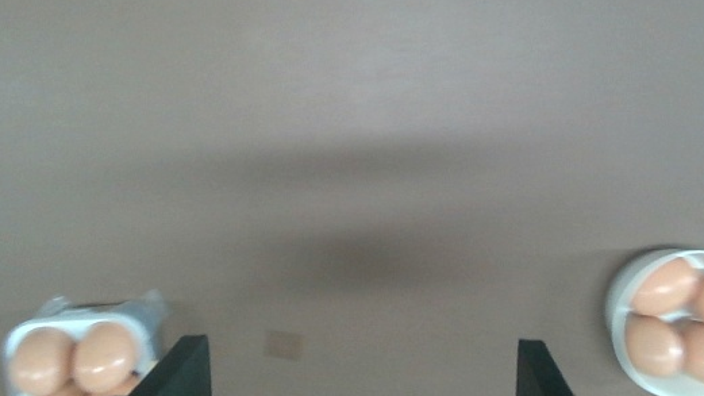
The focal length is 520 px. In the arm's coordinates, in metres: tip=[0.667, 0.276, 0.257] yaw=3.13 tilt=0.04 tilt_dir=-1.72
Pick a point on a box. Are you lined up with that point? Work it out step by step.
Box: at (18, 337)
Spot straight below the gripper: (385, 209)
Gap right in the image: about -0.282 m
Gap up in the image: about -0.089 m
Image right, in the arm's axes = (cos(yaw), sin(yaw)) = (cos(3.13), sin(3.13)) = (-1.000, 0.012)
Image up, in the arm's axes = (-sin(yaw), cos(yaw)) = (-0.012, -1.000)
Move = gap right * image right + gap up * image up = -0.282 * (-1.000, 0.012) + (-0.089) * (-0.012, -1.000) = (0.283, 0.086) m
Target = tip + move = (0.667, 0.276) + (0.283, 0.086) = (0.950, 0.362) m
Length of the move = sqrt(0.283^2 + 0.086^2) = 0.296 m
Lined up (within 0.02 m)? 0.296 >= 0.02, so no
